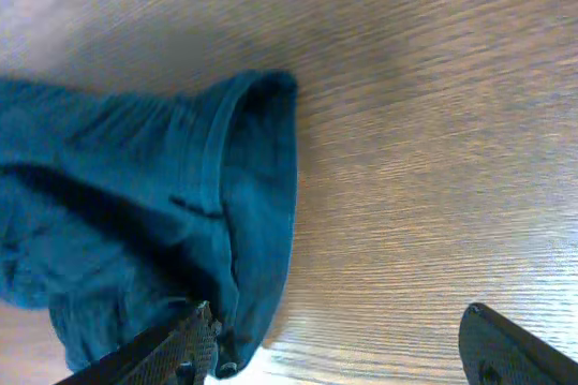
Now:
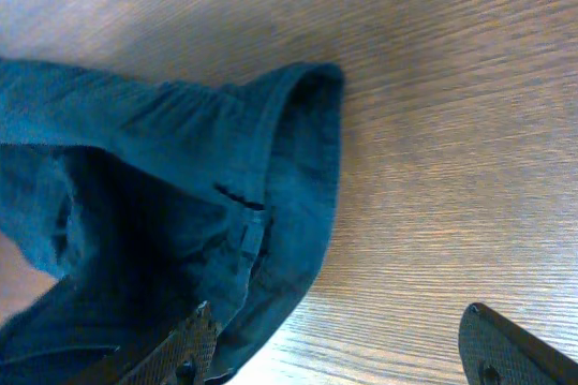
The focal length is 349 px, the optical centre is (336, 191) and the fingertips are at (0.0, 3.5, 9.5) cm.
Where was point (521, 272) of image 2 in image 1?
[472, 264]
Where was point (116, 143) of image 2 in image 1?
[61, 158]
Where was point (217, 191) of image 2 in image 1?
[174, 203]
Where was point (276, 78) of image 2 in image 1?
[226, 87]
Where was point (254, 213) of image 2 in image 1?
[215, 224]
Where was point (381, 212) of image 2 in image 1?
[335, 214]
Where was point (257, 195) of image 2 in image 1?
[215, 206]
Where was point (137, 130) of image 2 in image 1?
[84, 144]
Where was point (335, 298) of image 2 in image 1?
[297, 302]
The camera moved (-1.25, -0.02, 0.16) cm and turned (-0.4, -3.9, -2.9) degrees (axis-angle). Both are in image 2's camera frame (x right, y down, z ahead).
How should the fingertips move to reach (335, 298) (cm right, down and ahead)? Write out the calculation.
Same point in image 1: (297, 302)
Lens distortion: small
Corrected for the turn = (297, 302) rotated by (0.4, 3.9, 2.9) degrees = (316, 297)
Disparity in x = 316 - 335 = -19 px
Pixels from centre = 316 - 336 = -20 px
Depth = (focal length * move right - pixels from centre * move ahead) / disparity = (349 * (-1.25) - (-20) * 0.16) / (-19) = (-436.25 - (-3.2)) / (-19) = -433.05 / (-19) = 22.8 cm
Right of the camera = (x - centre x) * depth / focal length = (335 - 336) * 22.8 / 349 = -0.1 cm
Down from the camera = (y - centre y) * depth / focal length = (298 - 191) * 22.8 / 349 = 7.0 cm
From the fingertips = (right, down, depth) - fingertips = (-0.1, 7.0, 22.8) - (0.0, 3.5, 9.5) = (-0.1, 3.5, 13.3) cm
Is that point where the fingertips would close? no
